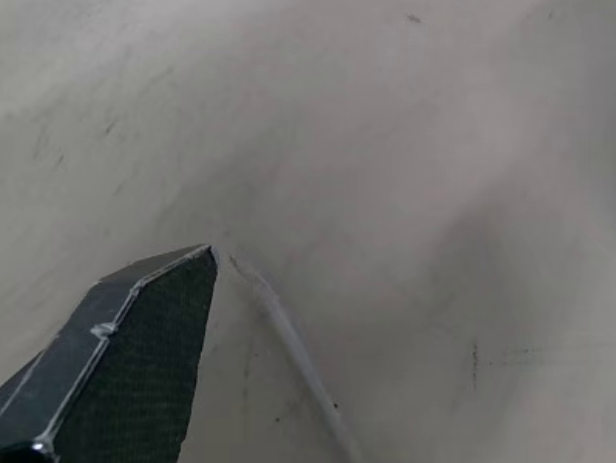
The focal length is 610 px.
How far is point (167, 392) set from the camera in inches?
3.18

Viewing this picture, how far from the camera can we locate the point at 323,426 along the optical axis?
12.9cm

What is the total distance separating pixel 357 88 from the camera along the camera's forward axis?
178 millimetres

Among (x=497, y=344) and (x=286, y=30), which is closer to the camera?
(x=497, y=344)

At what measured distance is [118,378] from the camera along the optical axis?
7.1 centimetres

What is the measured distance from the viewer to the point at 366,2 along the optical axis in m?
0.197

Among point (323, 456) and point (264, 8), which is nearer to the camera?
point (323, 456)

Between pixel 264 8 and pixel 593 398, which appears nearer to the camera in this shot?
pixel 593 398

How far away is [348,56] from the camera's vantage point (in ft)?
0.606

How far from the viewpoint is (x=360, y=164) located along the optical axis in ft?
0.539

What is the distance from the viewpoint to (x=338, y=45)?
0.187 m

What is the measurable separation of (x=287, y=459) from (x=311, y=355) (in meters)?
0.022

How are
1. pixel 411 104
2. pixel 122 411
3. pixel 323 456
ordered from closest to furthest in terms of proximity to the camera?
pixel 122 411 → pixel 323 456 → pixel 411 104

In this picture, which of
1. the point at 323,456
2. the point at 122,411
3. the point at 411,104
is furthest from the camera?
the point at 411,104

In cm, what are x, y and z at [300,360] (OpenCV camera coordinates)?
(-0.1, 2.8, 13.7)

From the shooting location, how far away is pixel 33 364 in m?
0.069

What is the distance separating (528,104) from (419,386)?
91 millimetres

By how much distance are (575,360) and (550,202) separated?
42 mm

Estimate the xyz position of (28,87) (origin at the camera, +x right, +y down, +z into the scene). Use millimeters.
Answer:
(-80, -42, 182)

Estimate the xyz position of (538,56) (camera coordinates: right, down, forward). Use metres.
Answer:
(0.072, -0.055, 0.181)

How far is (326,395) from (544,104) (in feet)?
0.344

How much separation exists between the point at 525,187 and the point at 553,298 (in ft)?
0.105
